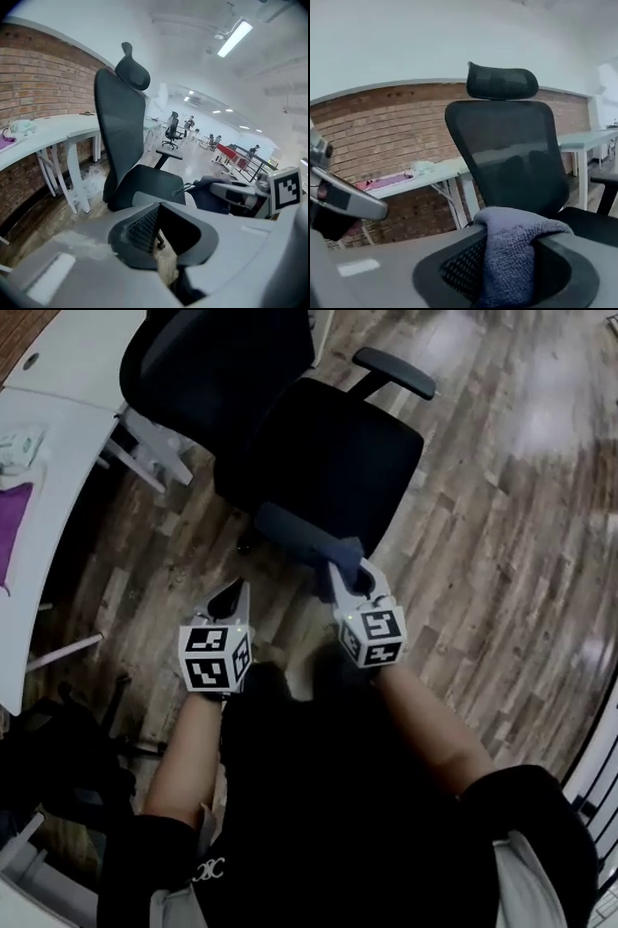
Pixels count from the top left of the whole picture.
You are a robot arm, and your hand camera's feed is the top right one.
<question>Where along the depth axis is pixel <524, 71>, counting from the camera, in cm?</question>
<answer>54.8 centimetres</answer>
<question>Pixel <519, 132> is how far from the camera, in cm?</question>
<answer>50.8 centimetres</answer>
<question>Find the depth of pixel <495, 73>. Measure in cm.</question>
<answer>51.7 centimetres</answer>
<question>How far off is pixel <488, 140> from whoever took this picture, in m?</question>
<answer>0.469 metres</answer>
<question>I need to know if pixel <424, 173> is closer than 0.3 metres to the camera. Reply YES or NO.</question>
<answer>NO</answer>
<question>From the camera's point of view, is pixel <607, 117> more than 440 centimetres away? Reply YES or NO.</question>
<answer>NO</answer>
